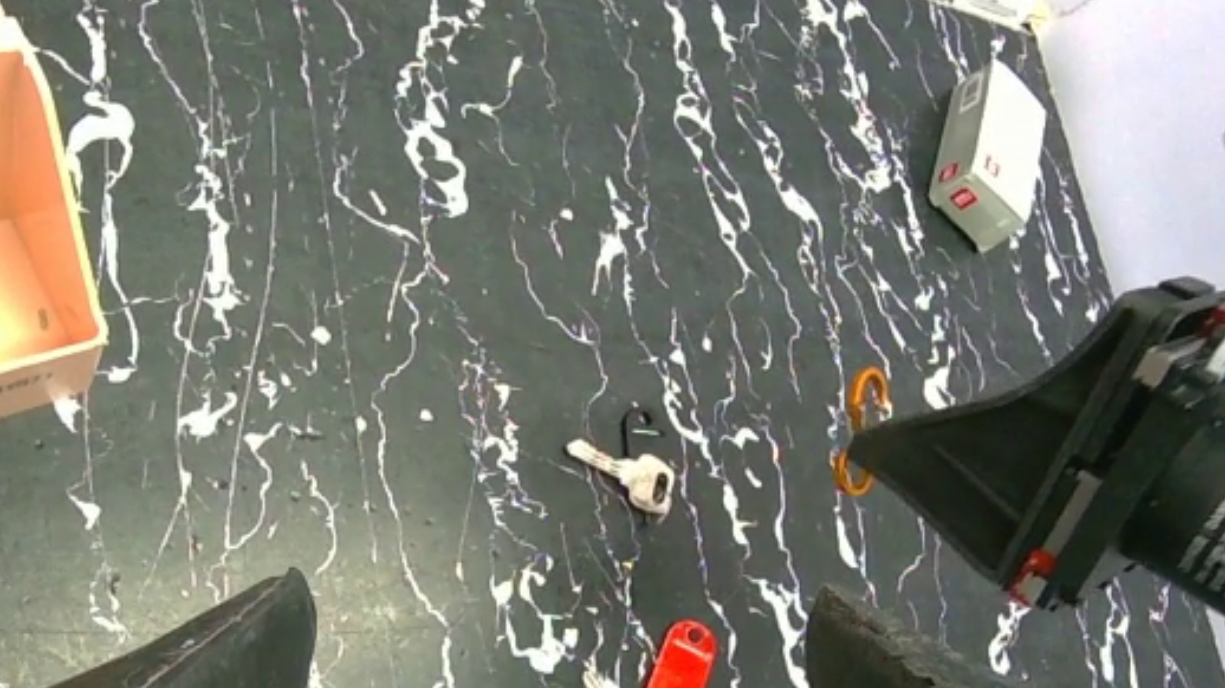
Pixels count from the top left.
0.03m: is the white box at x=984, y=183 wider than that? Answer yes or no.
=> yes
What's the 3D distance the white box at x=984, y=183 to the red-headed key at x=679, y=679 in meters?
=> 0.371m
